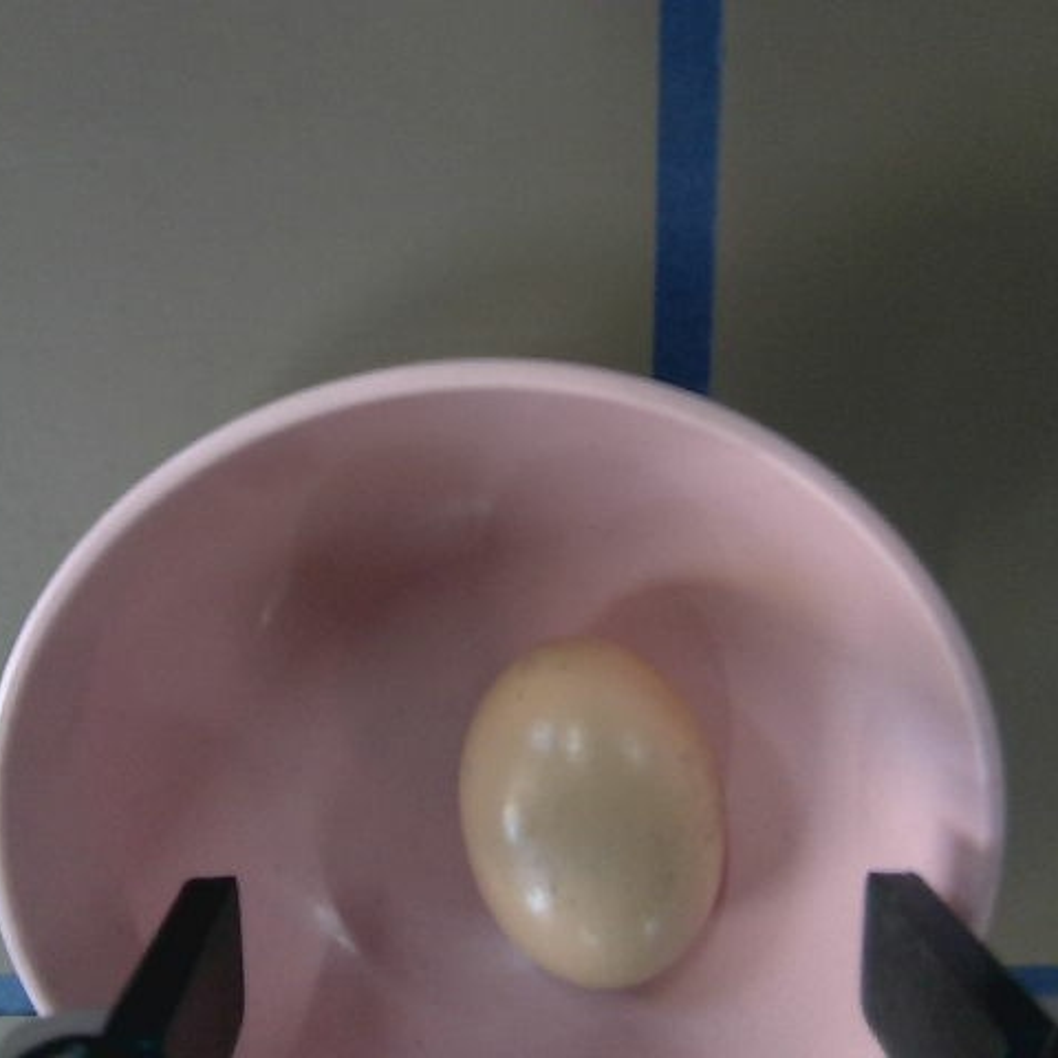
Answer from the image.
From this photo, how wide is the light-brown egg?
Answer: Around 4.2cm, I'd say.
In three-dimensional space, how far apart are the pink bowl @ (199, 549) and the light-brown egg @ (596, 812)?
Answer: Around 7.2cm, point to point.
